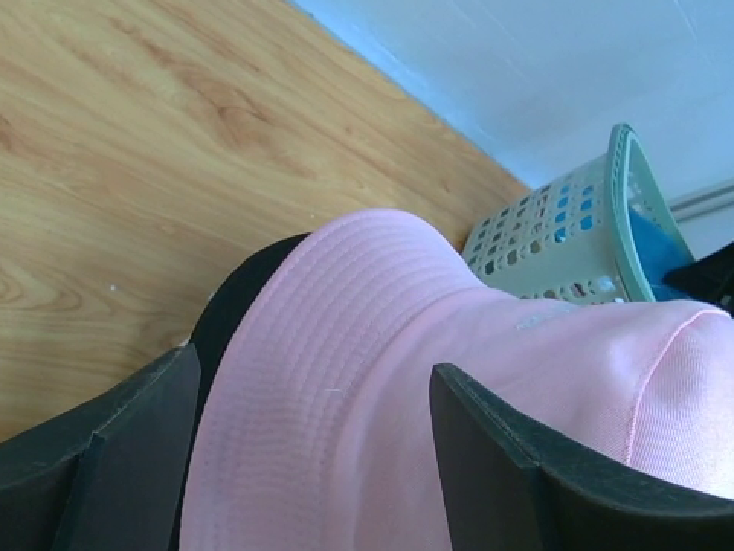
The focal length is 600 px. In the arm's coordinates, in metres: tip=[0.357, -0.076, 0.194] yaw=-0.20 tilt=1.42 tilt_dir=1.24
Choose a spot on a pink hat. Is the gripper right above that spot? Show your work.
Pink hat: pixel (315, 534)
Where the gripper would land: (39, 471)
Error right in the picture ≈ 0.046 m
Error up in the picture ≈ -0.031 m
Picture right, in the arm's axes = (cos(yaw), sin(yaw)) = (cos(-0.20), sin(-0.20)) = (0.980, -0.199)
Picture up, in the arm's axes = (-sin(yaw), cos(yaw)) = (0.199, 0.980)
Move = error right × picture right + error up × picture up = 0.046 × (0.980, -0.199) + (-0.031) × (0.199, 0.980) = (0.039, -0.040) m
New position = tip + move = (0.357, -0.076) + (0.039, -0.040) = (0.396, -0.116) m
Length of the move = √(0.039² + (-0.040)²) = 0.056 m
Lined up (within 0.02 m)? 0.056 ≥ 0.02, so no
